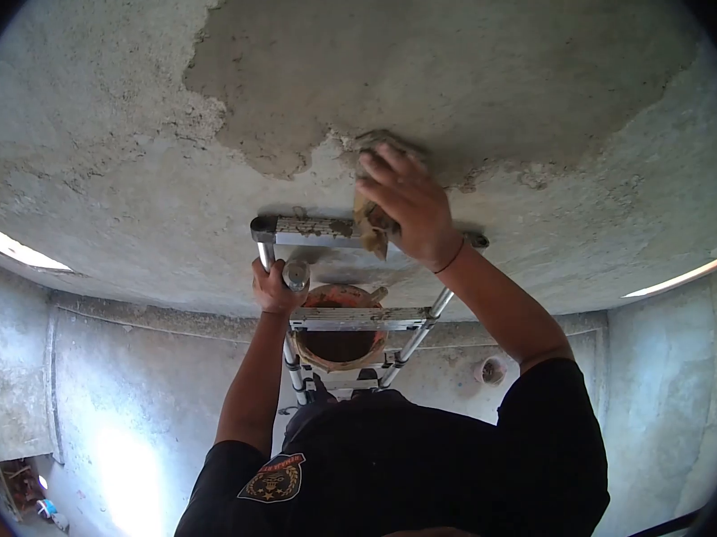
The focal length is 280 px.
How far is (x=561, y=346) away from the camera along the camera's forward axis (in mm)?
311

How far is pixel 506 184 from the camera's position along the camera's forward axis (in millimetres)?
328

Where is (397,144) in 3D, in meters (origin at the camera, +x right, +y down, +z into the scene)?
(0.040, -0.129, 0.264)

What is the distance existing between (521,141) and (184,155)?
0.390 m

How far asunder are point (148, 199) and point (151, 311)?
192.9 centimetres

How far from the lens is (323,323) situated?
0.667 metres

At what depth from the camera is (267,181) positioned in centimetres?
34.0

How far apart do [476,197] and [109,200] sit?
2.046 feet

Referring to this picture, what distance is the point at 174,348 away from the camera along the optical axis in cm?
173.0

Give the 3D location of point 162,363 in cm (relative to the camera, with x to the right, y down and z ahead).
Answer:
(-154.9, 75.8, 168.3)

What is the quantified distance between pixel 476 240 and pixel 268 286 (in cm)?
40.5

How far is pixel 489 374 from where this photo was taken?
202.5cm

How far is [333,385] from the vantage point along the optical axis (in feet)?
3.837

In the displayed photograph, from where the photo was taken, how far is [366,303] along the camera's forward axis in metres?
0.863

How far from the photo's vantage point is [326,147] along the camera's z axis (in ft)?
0.926

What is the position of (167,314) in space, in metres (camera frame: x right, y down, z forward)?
(-1.492, 0.362, 1.768)
